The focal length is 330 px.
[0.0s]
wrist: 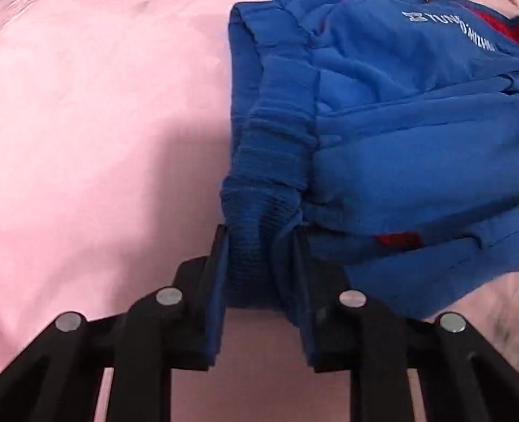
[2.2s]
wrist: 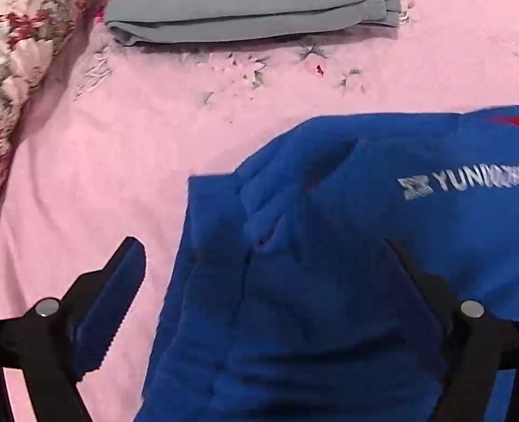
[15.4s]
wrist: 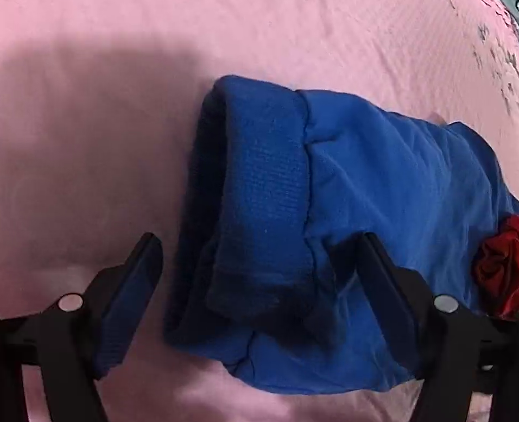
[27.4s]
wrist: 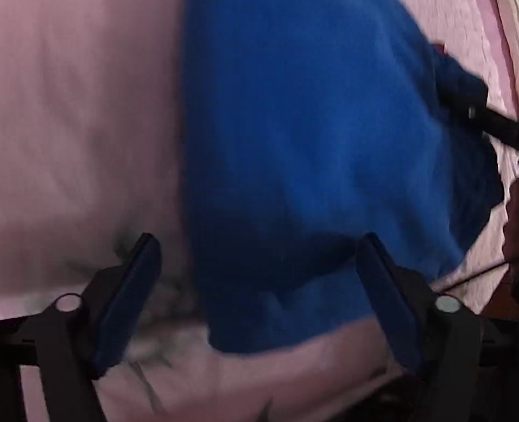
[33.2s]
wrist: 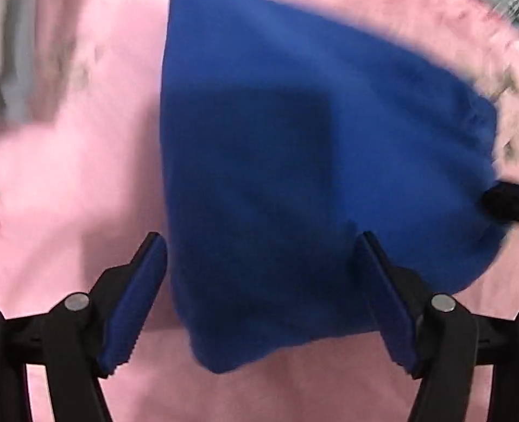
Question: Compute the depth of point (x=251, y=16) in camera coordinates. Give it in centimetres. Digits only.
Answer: 16.9

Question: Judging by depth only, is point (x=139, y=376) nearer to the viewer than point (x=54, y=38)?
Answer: yes

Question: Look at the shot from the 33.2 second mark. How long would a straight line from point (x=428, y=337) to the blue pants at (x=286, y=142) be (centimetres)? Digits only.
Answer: 10.5

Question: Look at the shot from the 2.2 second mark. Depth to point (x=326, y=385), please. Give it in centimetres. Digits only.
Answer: 15.6

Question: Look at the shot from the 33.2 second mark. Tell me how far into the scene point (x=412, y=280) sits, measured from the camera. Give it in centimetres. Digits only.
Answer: 9.1

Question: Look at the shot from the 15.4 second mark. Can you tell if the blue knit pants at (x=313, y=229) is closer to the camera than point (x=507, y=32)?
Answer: yes

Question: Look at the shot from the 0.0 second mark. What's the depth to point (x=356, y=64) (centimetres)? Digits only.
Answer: 17.1

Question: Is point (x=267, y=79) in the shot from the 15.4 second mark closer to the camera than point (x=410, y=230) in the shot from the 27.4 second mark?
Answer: no

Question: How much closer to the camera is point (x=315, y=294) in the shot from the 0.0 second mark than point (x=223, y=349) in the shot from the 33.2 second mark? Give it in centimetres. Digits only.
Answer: 4.4

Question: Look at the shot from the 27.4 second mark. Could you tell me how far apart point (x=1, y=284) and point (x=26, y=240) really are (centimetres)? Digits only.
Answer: 1.9

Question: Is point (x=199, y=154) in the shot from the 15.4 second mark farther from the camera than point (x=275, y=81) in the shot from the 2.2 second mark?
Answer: no

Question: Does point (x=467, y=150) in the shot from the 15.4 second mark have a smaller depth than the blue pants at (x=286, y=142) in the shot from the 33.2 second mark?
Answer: no

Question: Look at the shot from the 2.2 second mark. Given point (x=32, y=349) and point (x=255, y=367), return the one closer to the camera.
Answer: point (x=32, y=349)

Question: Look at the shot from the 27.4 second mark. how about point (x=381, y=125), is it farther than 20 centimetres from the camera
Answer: no

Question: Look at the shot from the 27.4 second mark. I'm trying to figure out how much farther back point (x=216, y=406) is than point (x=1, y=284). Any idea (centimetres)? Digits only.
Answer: 4.6

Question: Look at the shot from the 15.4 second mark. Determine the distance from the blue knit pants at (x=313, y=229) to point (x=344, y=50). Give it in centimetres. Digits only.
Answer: 15.3

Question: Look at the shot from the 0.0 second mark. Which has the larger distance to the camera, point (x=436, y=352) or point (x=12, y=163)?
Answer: point (x=12, y=163)

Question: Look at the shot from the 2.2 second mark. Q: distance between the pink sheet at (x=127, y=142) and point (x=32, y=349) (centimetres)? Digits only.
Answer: 22.7

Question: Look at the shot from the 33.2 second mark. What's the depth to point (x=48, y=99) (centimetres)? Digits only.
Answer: 17.2

